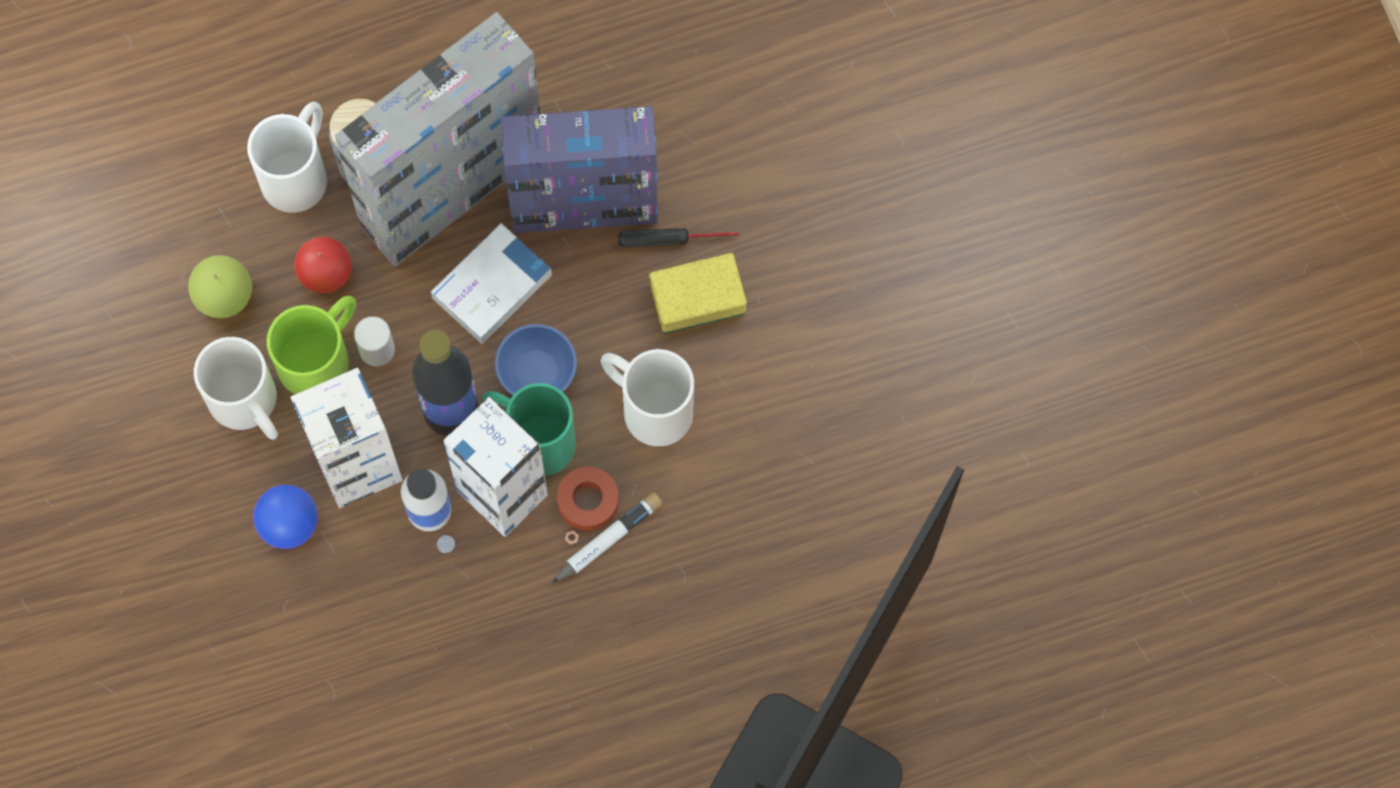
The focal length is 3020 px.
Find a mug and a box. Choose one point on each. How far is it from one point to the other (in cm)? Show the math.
Mug: at (309, 345), depth ≈ 325.0 cm
Box: at (347, 437), depth ≈ 301.5 cm
Gap across the image ≈ 11.8 cm
Depth gap = 325.0 - 301.5 = 23.5 cm
Total distance = √(gap across the image² + depth gap²) = √(11.8² + 23.5²) = 26.3 cm
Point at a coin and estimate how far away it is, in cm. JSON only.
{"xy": [446, 544], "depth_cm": 319.0}
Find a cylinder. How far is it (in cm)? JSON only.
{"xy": [374, 341], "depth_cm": 319.5}
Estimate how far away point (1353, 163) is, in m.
3.325
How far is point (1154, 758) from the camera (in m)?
3.133
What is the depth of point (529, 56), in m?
3.058
